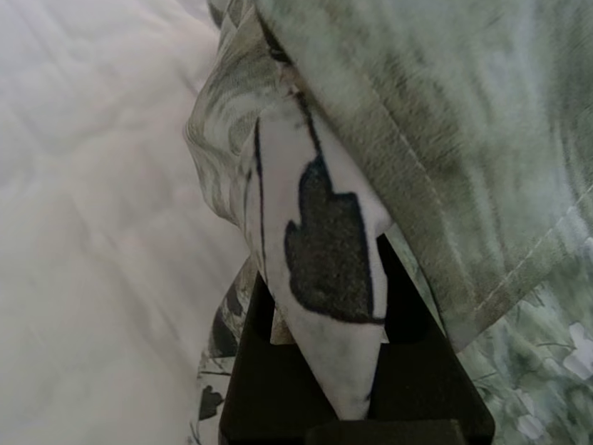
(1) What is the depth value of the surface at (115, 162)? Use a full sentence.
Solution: The range from the camera to the surface at (115, 162) is 28.6 cm.
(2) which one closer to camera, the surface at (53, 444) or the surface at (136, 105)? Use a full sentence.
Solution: Of the surface at (53, 444) and the surface at (136, 105), the lower depth value goes to the surface at (53, 444).
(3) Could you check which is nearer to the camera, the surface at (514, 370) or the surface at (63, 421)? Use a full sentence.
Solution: Looking at the surface at (514, 370) and the surface at (63, 421), what sits nearer the lens is the surface at (63, 421).
